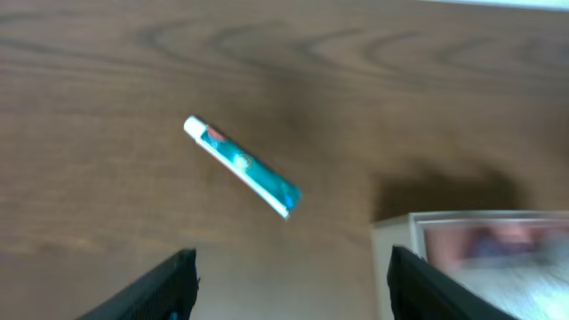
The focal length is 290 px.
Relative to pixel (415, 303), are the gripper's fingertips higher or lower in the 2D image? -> Higher
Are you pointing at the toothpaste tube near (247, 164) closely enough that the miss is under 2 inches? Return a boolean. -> False
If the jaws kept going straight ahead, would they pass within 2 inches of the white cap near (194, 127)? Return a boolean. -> False
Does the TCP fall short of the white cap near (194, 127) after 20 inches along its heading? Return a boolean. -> False
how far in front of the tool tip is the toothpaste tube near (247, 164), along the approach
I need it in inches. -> 8
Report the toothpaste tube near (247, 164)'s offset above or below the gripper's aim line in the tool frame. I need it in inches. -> 3 down
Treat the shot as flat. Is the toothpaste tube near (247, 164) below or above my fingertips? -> Above
